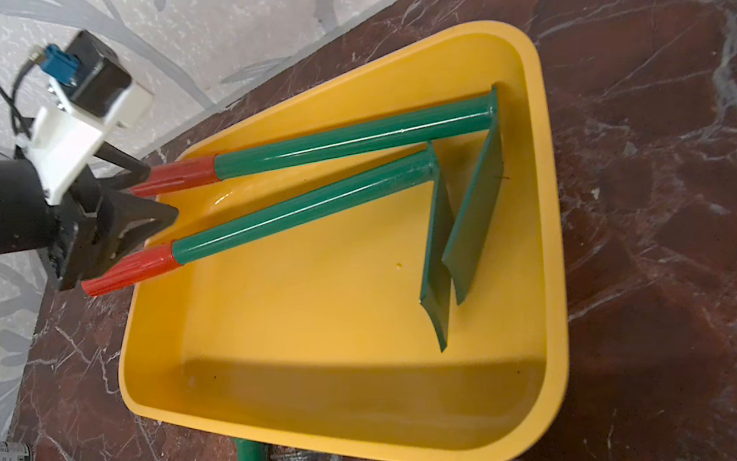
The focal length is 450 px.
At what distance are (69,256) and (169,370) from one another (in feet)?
0.631

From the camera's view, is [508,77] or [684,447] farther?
[508,77]

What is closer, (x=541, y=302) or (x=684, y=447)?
(x=684, y=447)

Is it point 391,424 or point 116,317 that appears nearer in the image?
point 391,424

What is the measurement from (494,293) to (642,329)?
7.3cm

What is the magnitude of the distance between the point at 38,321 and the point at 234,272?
0.454 meters

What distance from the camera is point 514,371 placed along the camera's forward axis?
29.9 cm

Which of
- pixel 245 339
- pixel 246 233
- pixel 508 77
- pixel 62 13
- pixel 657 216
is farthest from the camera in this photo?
pixel 62 13

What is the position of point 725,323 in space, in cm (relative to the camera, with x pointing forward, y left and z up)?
(27.1, -16.5, -4.3)

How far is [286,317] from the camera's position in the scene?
387 millimetres

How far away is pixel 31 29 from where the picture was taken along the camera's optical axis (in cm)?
48.1

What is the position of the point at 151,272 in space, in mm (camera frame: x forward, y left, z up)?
(382, 198, -36)

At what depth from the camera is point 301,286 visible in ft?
1.288

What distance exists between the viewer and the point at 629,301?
291 mm

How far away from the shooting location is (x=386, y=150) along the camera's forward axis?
399 millimetres

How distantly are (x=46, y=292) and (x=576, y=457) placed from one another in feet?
2.432

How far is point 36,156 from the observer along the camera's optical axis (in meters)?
0.246

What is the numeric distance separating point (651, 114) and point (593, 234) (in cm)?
7.5

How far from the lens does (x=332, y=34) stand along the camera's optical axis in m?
0.536

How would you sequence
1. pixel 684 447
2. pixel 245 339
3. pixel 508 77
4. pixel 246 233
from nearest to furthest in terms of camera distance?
pixel 684 447 → pixel 508 77 → pixel 246 233 → pixel 245 339

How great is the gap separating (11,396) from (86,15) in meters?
0.568

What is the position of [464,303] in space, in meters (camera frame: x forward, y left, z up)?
(0.326, -0.058, -0.046)

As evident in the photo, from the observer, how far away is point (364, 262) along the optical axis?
37.2 centimetres
